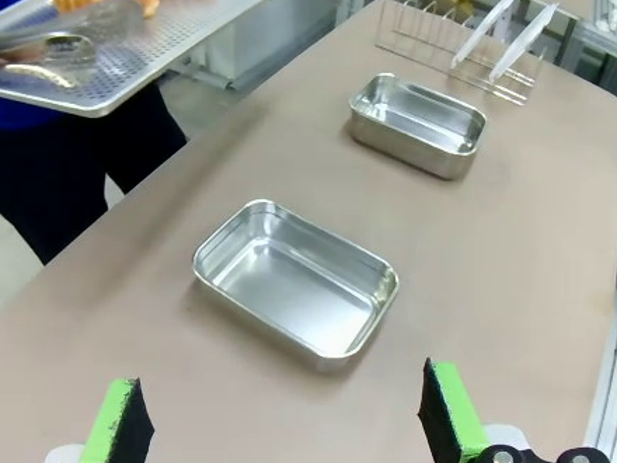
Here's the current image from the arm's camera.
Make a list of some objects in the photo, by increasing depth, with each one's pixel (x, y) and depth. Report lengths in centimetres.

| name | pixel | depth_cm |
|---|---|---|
| rectangular metal tray | [326, 295] | 53.6 |
| rectangular metal tray | [431, 131] | 73.5 |

